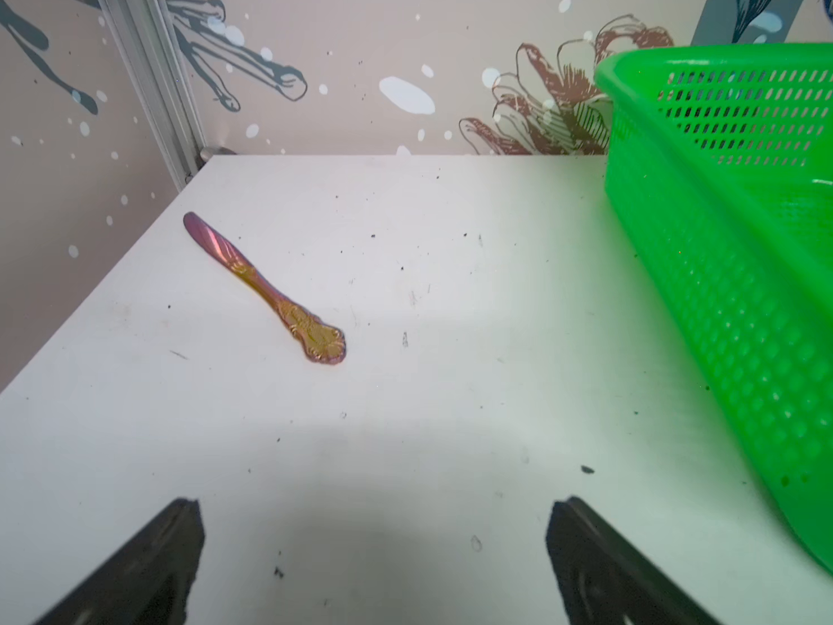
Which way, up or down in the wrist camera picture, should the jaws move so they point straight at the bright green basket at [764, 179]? up
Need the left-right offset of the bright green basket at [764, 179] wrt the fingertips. 13.4 in to the right
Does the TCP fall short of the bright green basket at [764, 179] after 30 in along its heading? no
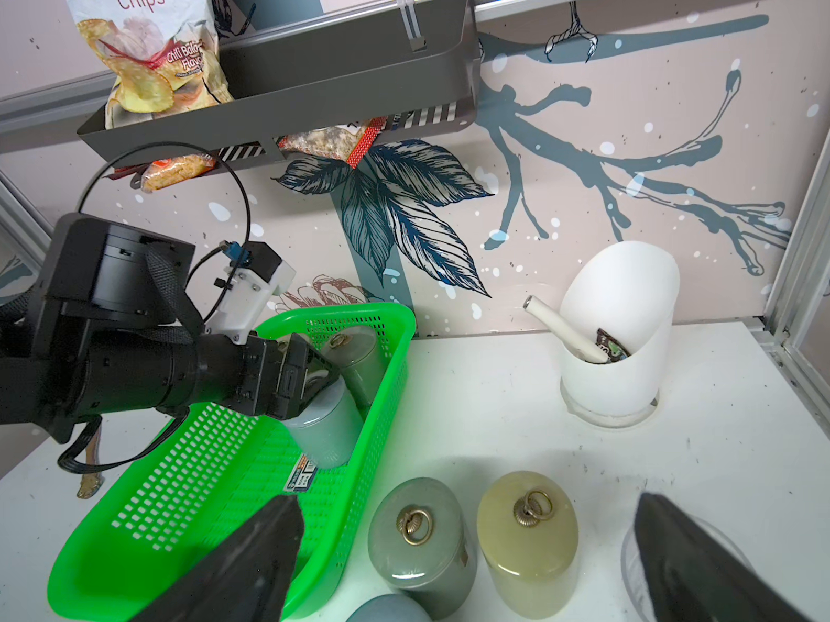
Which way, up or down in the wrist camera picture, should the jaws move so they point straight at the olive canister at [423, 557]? down
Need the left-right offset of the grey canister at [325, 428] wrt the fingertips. 6.4 in to the left
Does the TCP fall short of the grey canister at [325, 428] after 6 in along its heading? yes
